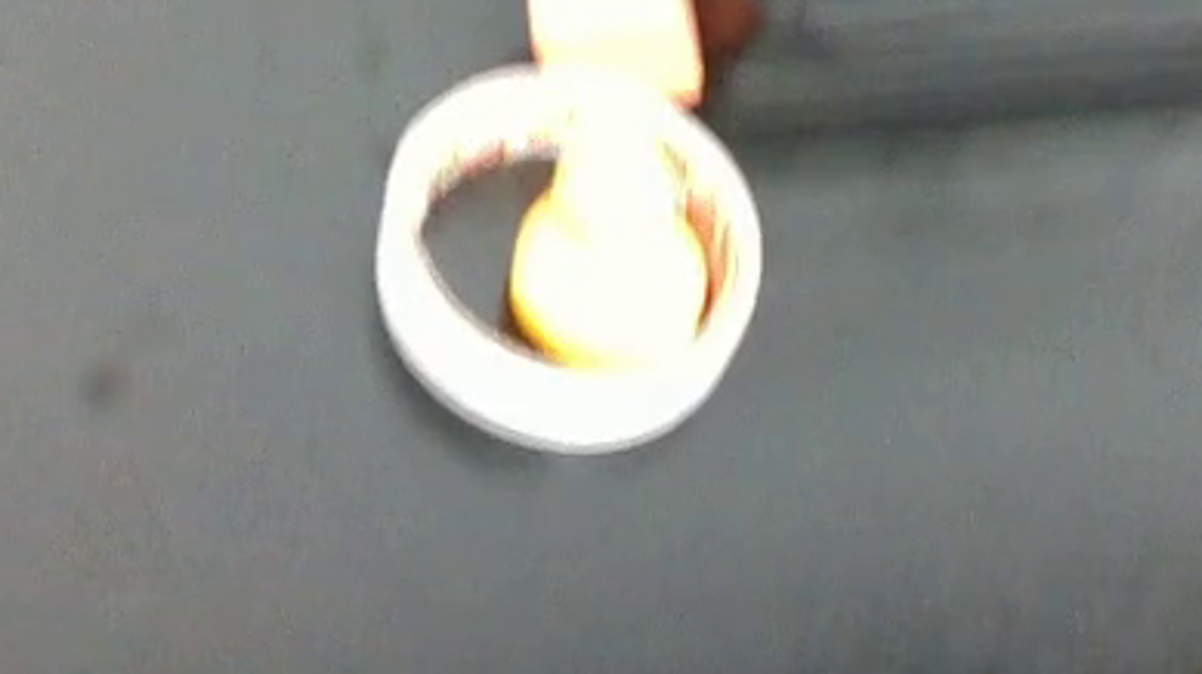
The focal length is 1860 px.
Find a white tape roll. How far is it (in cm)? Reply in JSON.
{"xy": [511, 115], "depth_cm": 49.0}
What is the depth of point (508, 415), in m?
0.437
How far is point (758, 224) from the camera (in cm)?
49.9
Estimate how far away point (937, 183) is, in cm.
52.4
